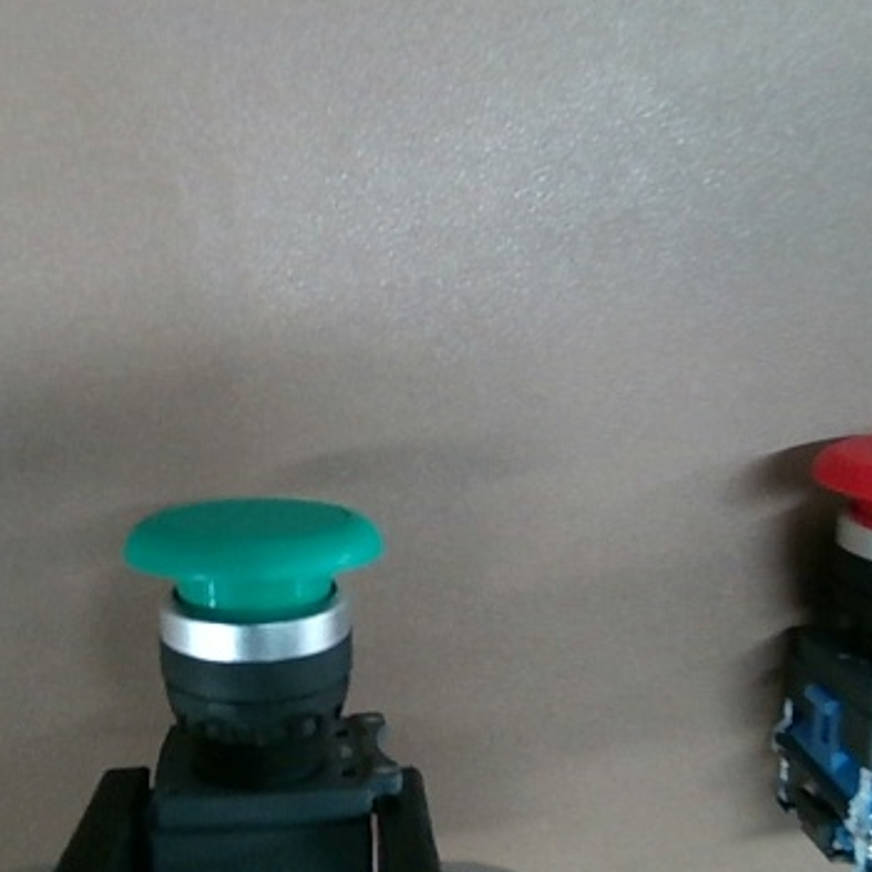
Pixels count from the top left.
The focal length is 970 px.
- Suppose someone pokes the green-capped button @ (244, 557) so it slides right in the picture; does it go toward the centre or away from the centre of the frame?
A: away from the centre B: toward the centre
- B
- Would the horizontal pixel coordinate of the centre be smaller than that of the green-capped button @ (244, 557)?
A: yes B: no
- B
